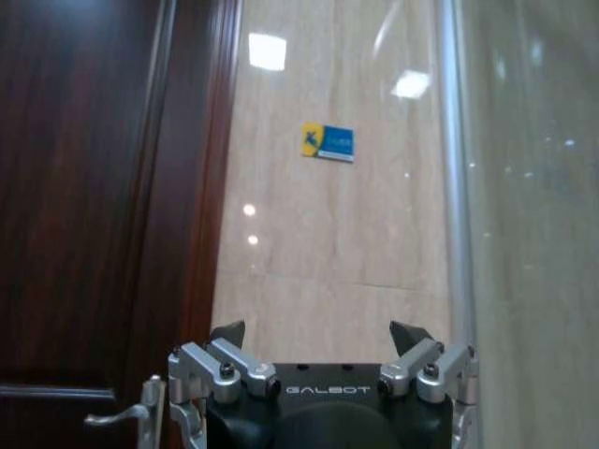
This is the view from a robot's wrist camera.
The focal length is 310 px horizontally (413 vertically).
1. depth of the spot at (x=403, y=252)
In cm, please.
66.2 centimeters or so.
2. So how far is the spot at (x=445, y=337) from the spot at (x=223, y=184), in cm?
Around 51.7 centimeters, point to point.
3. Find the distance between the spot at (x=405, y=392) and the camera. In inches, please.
5.0 inches.
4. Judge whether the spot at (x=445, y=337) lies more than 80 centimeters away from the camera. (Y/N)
N
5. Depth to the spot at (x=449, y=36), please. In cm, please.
75.6 centimeters, roughly.
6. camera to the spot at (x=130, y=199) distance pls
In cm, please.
The spot at (x=130, y=199) sits about 69.9 centimeters away.
